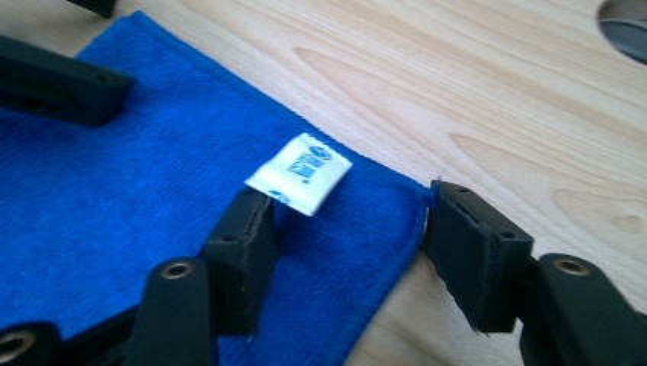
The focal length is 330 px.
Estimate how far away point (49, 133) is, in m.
0.111
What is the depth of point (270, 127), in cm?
11.0
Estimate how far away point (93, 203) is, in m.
0.097
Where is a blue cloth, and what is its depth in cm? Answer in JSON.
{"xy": [118, 191], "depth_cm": 9.9}
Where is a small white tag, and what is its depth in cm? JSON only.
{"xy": [298, 179], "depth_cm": 8.6}
